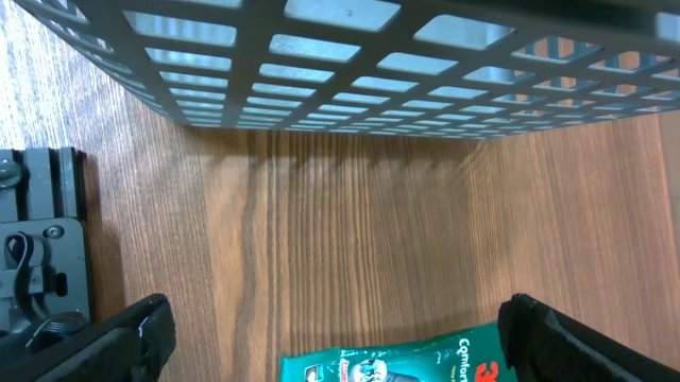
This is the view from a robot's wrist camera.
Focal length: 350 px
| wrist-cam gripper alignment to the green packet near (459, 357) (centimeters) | right by 12.0, down by 22.9 |
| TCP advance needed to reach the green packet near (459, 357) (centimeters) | 16.6 |
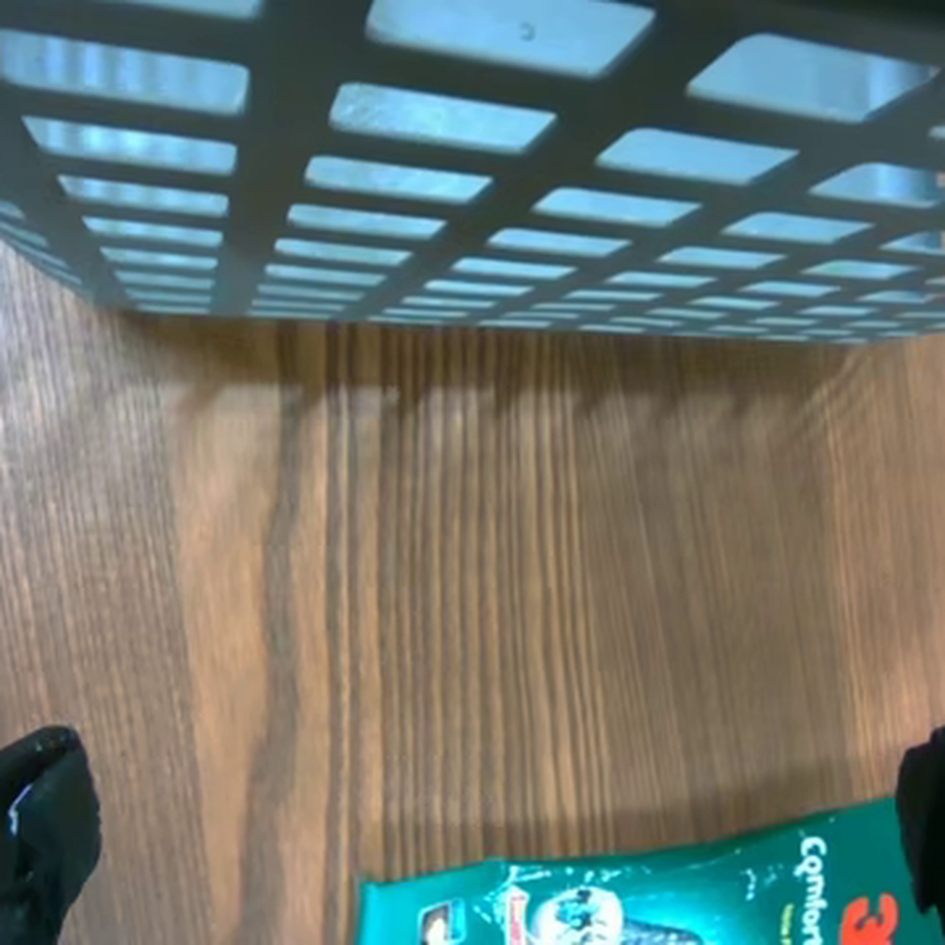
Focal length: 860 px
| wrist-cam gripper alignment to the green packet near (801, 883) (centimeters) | right by 12.0, down by 22.9 |
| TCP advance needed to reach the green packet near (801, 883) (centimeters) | 16.6 |
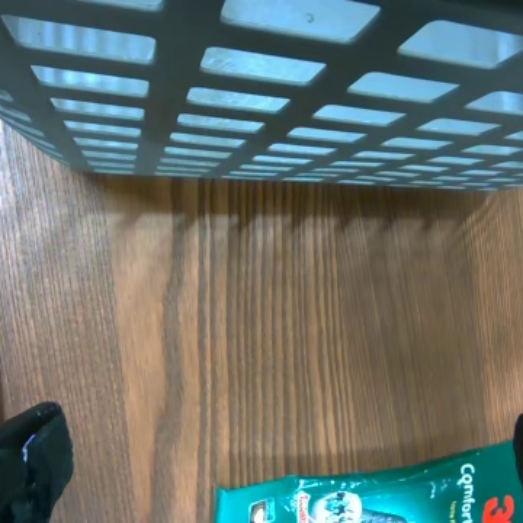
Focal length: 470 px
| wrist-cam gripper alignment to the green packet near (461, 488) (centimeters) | right by 12.0, down by 22.9 |
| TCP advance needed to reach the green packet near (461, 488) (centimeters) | 16.6 |
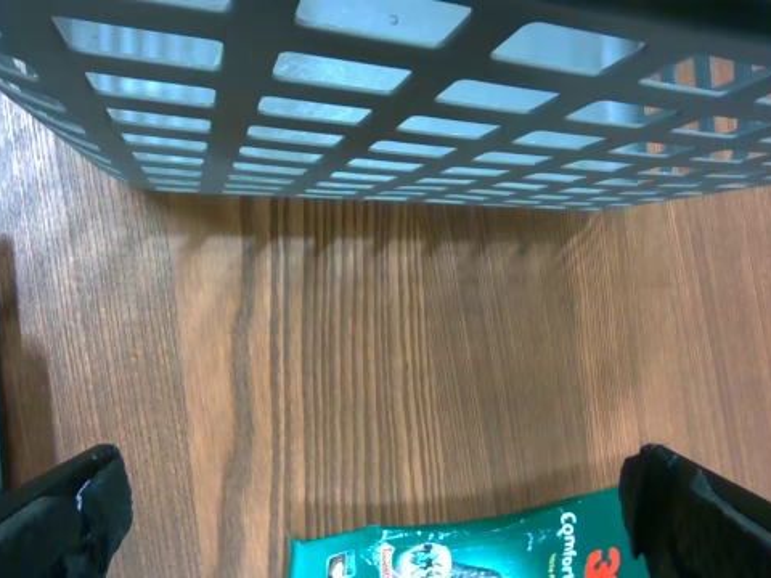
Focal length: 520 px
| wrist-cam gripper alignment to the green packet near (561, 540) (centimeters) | right by 12.0, down by 22.9 |
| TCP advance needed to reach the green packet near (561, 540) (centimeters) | 16.6 |
